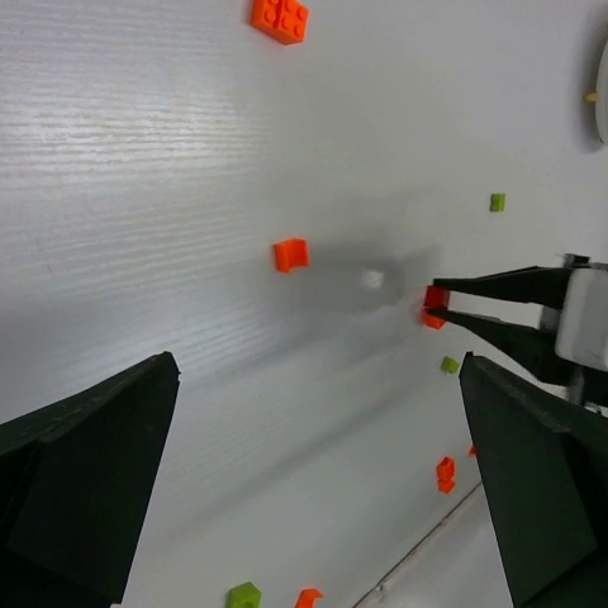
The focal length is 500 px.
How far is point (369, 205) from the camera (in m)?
0.323
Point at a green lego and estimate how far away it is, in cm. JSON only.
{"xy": [499, 199], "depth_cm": 43.5}
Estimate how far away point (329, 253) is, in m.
0.306
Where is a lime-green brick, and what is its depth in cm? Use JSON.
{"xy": [449, 361], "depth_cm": 43.7}
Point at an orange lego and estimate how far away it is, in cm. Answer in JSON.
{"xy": [290, 252], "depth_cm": 27.8}
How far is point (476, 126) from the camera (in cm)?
39.3
